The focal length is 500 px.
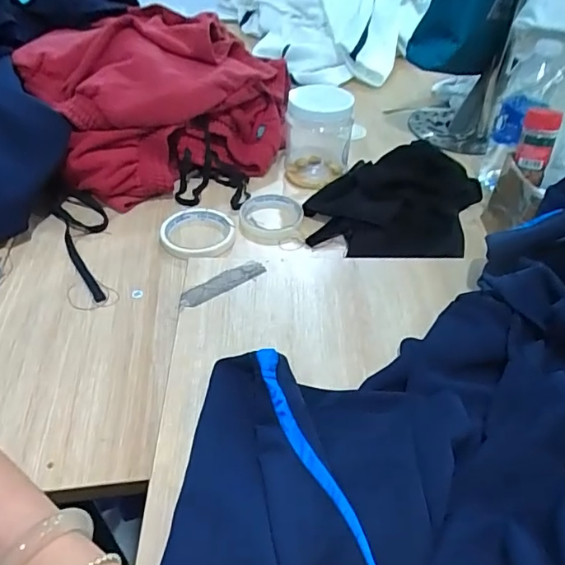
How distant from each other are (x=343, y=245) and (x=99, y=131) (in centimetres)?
36.4

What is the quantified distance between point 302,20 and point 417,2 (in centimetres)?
26.3

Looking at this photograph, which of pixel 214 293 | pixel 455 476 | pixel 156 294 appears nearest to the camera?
pixel 455 476

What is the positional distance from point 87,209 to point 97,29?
0.940 ft

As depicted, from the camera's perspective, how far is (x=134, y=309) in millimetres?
566

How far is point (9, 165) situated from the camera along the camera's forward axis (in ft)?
1.990

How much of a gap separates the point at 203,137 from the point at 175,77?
8.8cm

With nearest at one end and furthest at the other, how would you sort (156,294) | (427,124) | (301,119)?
1. (156,294)
2. (301,119)
3. (427,124)

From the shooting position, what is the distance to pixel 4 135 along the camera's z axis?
23.81 inches

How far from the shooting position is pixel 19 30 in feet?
2.442

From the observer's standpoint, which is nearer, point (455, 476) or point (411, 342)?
point (455, 476)

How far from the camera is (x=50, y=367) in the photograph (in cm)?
49.9

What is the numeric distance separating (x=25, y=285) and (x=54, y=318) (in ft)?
0.232

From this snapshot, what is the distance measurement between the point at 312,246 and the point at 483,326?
0.271 meters

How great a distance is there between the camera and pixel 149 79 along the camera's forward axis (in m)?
0.670

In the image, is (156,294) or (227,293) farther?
(156,294)

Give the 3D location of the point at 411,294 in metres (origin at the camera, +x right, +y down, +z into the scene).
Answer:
(0.135, 0.012, 0.524)

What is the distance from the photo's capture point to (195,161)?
0.741 metres

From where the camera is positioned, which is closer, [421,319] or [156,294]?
[421,319]

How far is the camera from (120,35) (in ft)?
2.316

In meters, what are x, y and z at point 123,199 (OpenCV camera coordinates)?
(-0.217, -0.113, 0.686)

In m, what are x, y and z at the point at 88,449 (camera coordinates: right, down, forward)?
(-0.169, 0.145, 0.438)

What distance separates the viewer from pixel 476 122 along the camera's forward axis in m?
0.865
